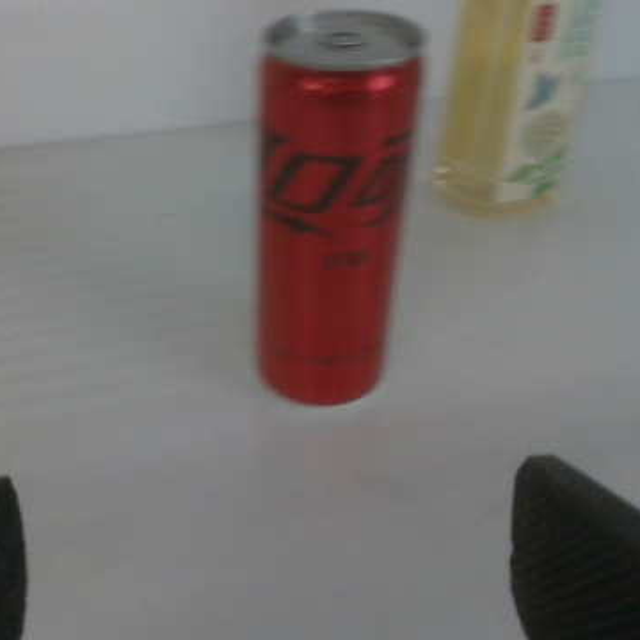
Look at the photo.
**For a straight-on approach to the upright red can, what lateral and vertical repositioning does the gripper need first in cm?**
Right by 2.7 cm, up by 1.1 cm

